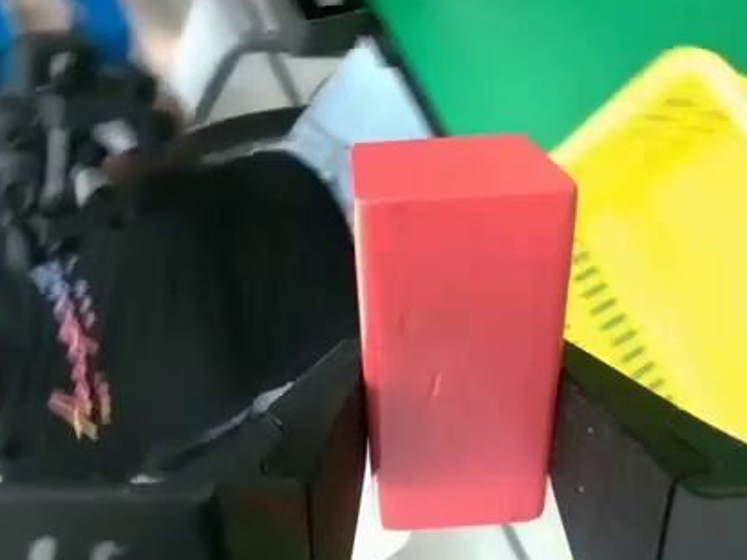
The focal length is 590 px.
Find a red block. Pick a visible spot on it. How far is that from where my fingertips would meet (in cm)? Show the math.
Where the fingertips would meet: at (441, 361), depth ≈ 10.9 cm
Red block: at (460, 331), depth ≈ 8.4 cm
Ahead = object depth - fingertip depth = 8.4 - 10.9 = -2.5 cm
Right of the fingertips ≈ 0.0 cm
Down from the fingertips ≈ -0.8 cm
Distance = √(ahead² + right² + down²) = √((-2.5)² + 0.0² + (-0.8)²) = 2.6 cm
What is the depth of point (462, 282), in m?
0.081
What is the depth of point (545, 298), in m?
0.082
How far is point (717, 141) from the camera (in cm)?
18.7
